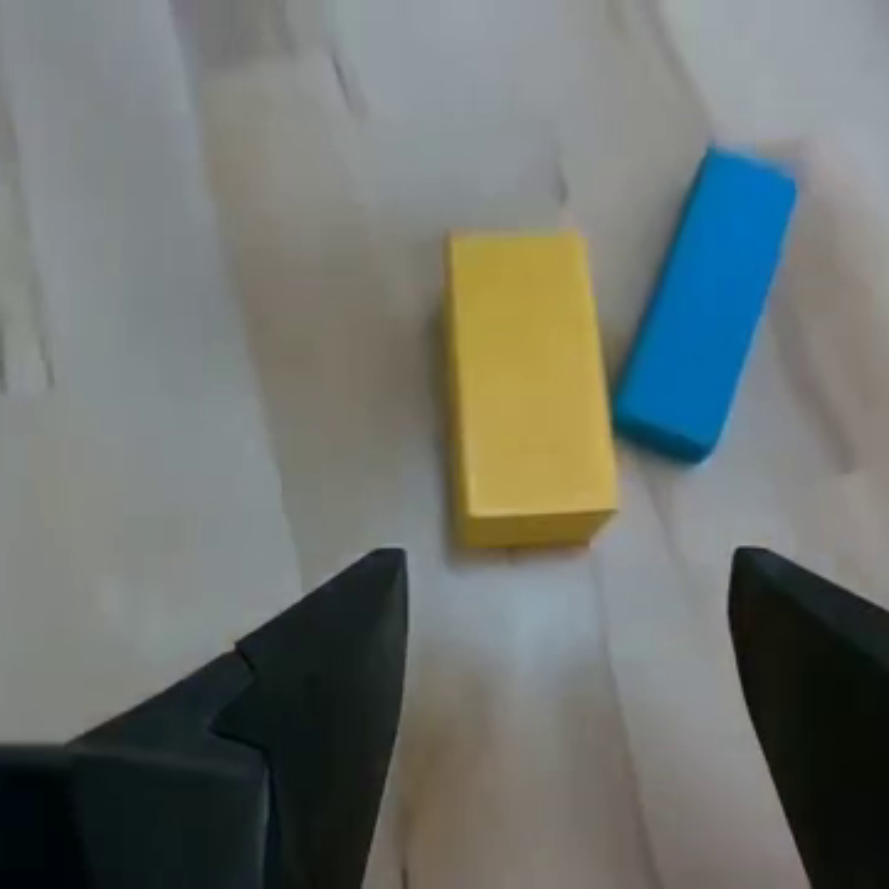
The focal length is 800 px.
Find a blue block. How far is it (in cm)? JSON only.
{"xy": [707, 302], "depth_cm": 18.4}
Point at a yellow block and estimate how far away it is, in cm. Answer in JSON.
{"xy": [529, 423], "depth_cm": 15.7}
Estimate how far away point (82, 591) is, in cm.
16.8
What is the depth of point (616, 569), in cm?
17.9
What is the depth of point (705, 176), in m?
0.196
